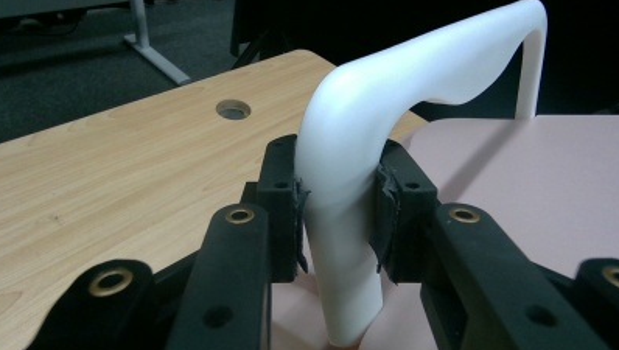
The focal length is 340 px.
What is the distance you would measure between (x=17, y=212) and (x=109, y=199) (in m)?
0.07

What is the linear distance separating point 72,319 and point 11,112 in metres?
1.68

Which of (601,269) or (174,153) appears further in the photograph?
(174,153)

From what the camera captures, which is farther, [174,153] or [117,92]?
[117,92]

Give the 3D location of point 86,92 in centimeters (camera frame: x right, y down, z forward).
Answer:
(-96.5, -35.7, 144.2)

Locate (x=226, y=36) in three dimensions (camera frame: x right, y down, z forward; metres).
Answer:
(-0.506, -0.842, 2.039)

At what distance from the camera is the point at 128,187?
353mm

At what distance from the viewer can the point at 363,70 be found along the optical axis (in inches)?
3.43

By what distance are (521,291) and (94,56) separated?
2.01 m

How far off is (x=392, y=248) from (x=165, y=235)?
29.0 centimetres

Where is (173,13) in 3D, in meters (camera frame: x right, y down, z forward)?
(-0.862, -1.024, 2.115)

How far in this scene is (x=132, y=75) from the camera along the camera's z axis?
1.58 m

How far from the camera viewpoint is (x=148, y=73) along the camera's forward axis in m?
1.62

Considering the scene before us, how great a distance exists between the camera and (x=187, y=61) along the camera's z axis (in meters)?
1.76

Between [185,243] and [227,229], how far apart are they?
27.6cm

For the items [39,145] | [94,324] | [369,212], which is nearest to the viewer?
[94,324]

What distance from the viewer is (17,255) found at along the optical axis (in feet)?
0.93

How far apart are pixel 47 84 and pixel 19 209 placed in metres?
1.47

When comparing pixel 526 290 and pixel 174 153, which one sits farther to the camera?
pixel 174 153

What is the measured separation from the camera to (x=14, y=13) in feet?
4.25

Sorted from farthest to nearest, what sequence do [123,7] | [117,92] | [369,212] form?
[123,7] > [117,92] > [369,212]

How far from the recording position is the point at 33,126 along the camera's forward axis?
1.25 meters

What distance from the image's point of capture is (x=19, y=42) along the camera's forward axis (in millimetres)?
1585
